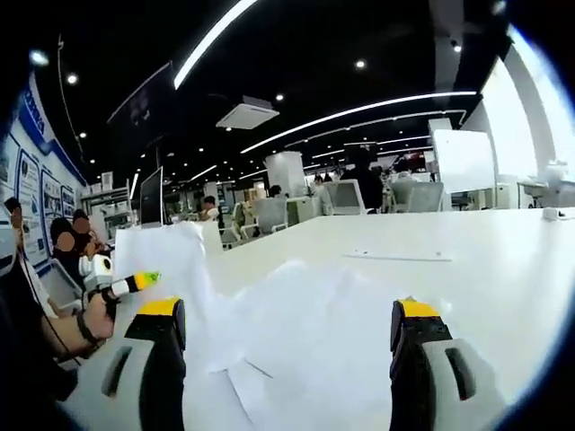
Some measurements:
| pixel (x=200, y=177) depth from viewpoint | 4.69 m |
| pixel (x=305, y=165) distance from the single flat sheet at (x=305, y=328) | 5.51 m |
